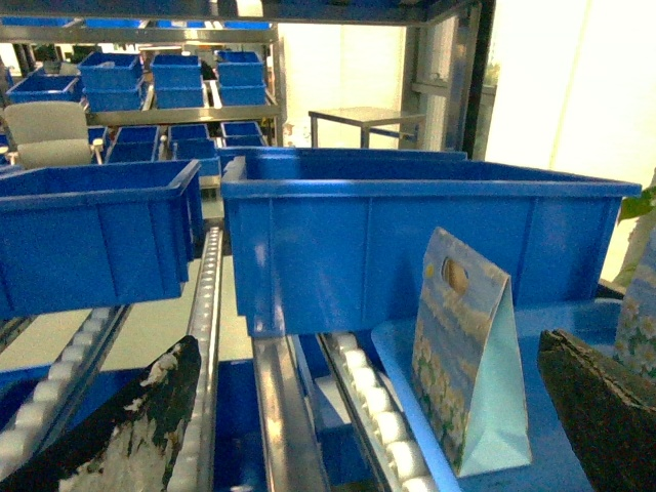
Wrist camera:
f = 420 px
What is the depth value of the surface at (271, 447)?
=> 0.307 m
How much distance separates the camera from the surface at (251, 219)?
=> 0.404 m
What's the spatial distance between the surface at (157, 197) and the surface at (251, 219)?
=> 0.239 m
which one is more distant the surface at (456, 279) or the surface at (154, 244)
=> the surface at (154, 244)
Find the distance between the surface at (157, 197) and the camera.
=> 0.571 m
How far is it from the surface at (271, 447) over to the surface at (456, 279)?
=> 0.187 m
